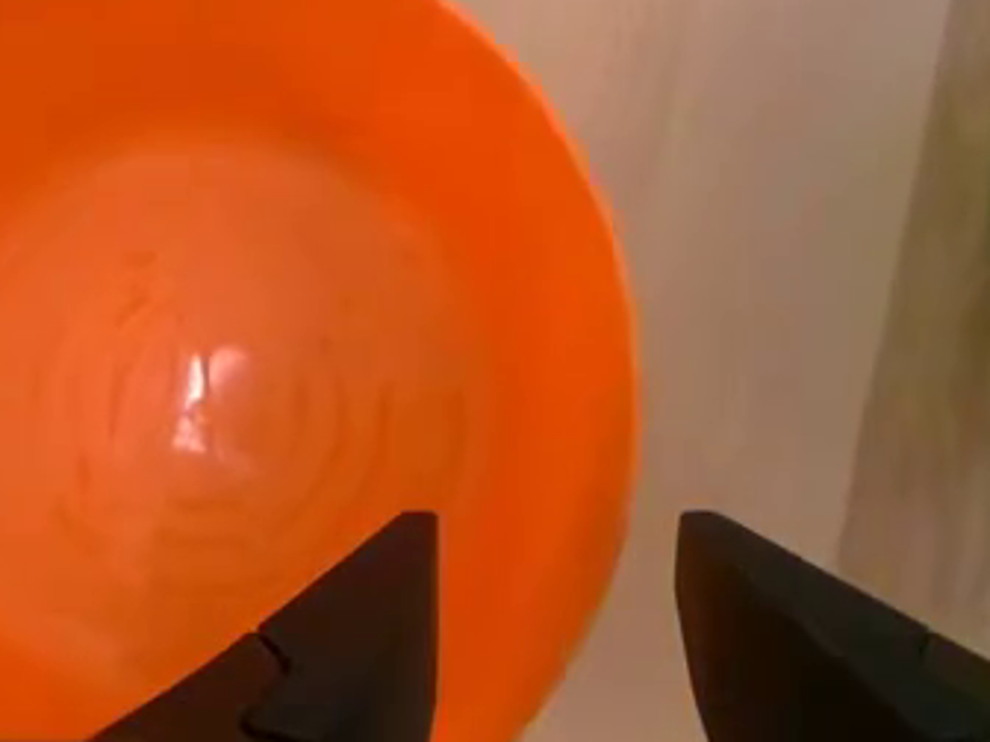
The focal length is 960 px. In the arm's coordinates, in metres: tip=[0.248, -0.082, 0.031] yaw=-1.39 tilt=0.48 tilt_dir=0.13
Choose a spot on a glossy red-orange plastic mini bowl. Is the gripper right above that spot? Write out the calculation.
Glossy red-orange plastic mini bowl: at (104, 343)
Where the gripper would land: (563, 560)
Error right in the picture ≈ -0.065 m
Error up in the picture ≈ 0.031 m
Picture right, in the arm's axes = (cos(yaw), sin(yaw)) = (cos(-1.39), sin(-1.39)) = (0.180, -0.984)
Picture up, in the arm's axes = (-sin(yaw), cos(yaw)) = (0.984, 0.180)
Move = error right × picture right + error up × picture up = -0.065 × (0.180, -0.984) + 0.031 × (0.984, 0.180) = (0.019, 0.070) m
Target = tip + move = (0.248, -0.082) + (0.019, 0.070) = (0.267, -0.012) m
Distance to move = √(0.019² + 0.070²) = 0.073 m
Lined up (within 0.02 m)? 0.073 ≥ 0.02, so no
